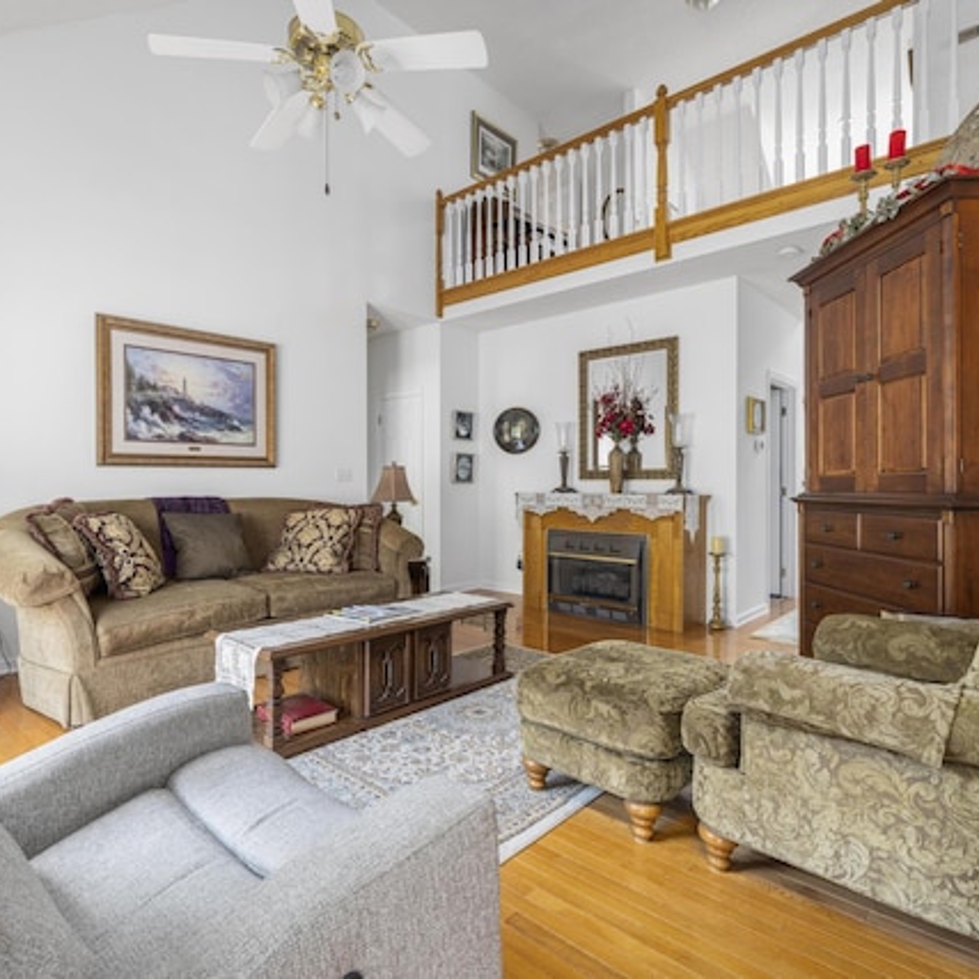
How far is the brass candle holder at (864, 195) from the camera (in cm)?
255.9
